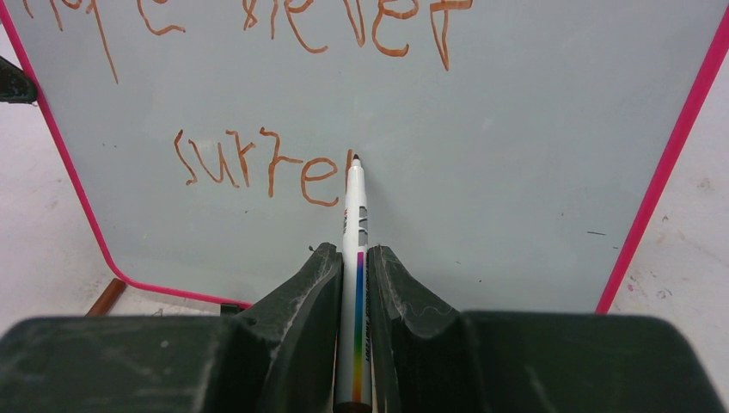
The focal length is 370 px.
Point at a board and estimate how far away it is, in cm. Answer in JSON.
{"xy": [512, 107], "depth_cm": 17.5}
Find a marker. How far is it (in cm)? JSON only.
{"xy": [352, 379], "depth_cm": 9.4}
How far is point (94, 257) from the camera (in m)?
0.343
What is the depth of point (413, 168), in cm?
20.0
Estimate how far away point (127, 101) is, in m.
0.218
